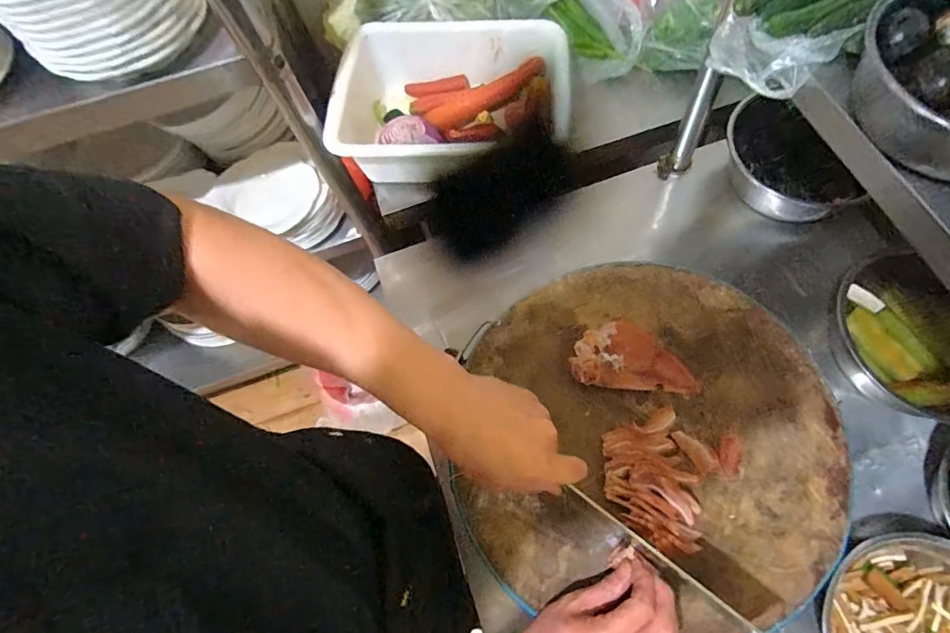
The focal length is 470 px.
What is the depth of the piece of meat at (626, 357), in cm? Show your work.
Edges: (570, 371), (696, 380)
Physical size: about 14.0 cm
Apparent size = sqrt((696 - 570)^2 + (380 - 371)^2) = 126 px
Distance = focal length * physical size / apparent size = 470 * 14.0 / 126 = 52.2 cm
